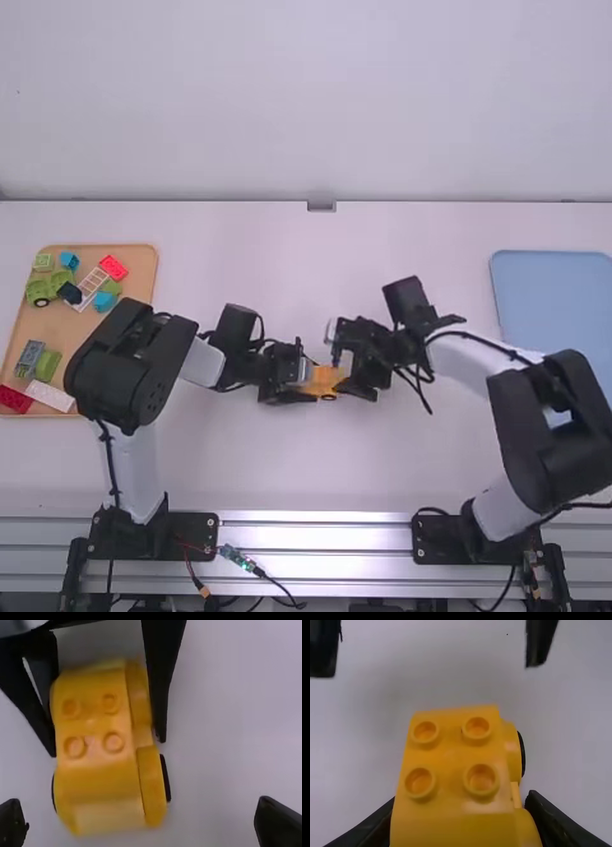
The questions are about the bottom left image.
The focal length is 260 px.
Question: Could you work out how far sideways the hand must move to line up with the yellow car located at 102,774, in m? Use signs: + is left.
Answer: 0.016

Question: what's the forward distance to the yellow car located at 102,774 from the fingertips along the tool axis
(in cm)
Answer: 1.8

